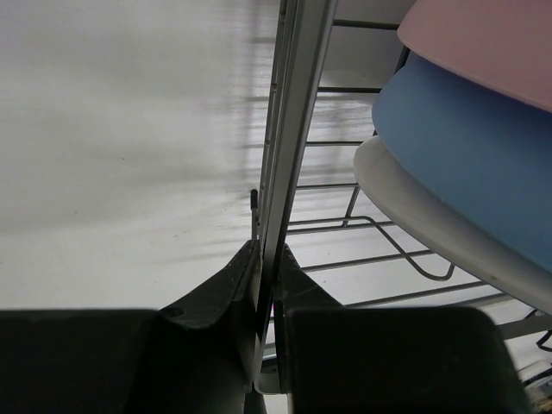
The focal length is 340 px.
Prompt: What is the depth separation between the point at x=419, y=220 and the point at x=187, y=219, the farther of the two (cm)? Leave out the unit.
Response: 13

Prompt: What is the depth separation between the point at x=476, y=251 and the point at x=392, y=17, the farther of the two (cm)? Leave out the unit.
Response: 8

Prompt: What is the depth separation between the point at x=152, y=26 and the point at x=134, y=268, the farther of the two (cm)? Leave out the unit.
Response: 11

Prompt: Please report the distance between the lens and the point at x=225, y=75. [cm] Leave out the unit.
Response: 17

Prompt: If I drew a straight line from the point at x=392, y=17 to the point at x=419, y=220, how long would it be (cm)? Leave out the unit.
Response: 12

